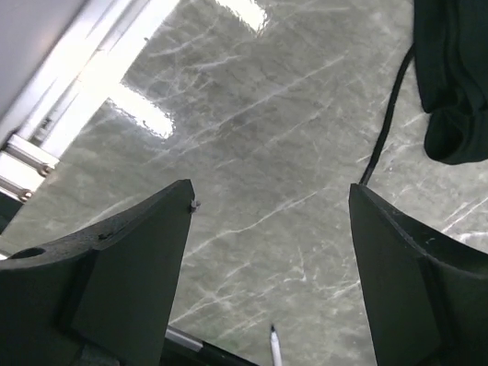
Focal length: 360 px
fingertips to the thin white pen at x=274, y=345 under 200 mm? No.
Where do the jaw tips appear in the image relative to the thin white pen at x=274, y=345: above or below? Above.
